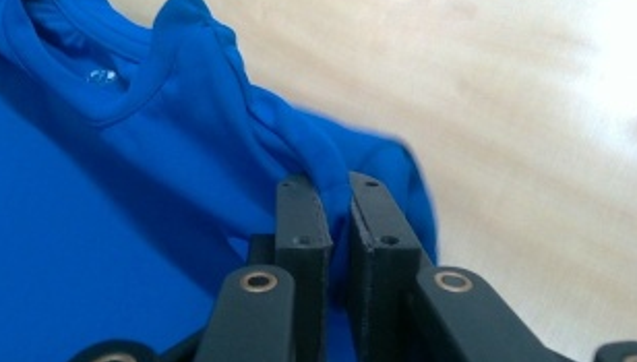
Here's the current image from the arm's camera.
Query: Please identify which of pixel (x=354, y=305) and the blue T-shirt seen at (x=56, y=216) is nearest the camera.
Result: pixel (x=354, y=305)
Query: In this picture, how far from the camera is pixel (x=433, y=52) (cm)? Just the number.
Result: 22.2
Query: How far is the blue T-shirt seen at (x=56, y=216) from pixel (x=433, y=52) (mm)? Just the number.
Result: 191
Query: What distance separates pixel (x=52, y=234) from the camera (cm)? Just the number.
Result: 18.6
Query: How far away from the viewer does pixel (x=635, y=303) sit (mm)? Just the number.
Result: 147
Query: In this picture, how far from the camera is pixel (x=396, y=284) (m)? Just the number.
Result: 0.079
